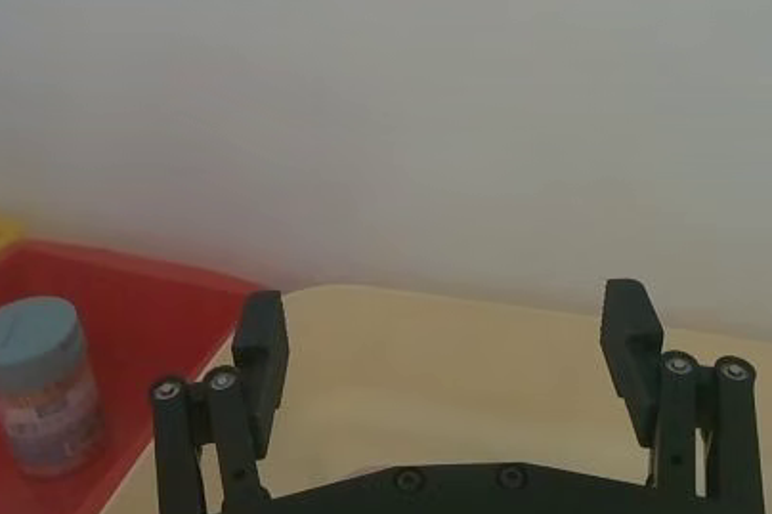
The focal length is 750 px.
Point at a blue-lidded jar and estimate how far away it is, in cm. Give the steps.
Position in the image: (25, 348)
Edge pixels: (12, 302), (68, 469)
Span in the image = √((68 − 12)² + (469 − 302)²) = 176 px
Real span ≈ 8.8 cm
Distance from the camera = focal length × real span / span in the image = 750 × 8.8 / 176 = 37.5 cm
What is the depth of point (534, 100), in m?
0.364
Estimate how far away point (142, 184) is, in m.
0.462
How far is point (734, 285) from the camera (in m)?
0.376
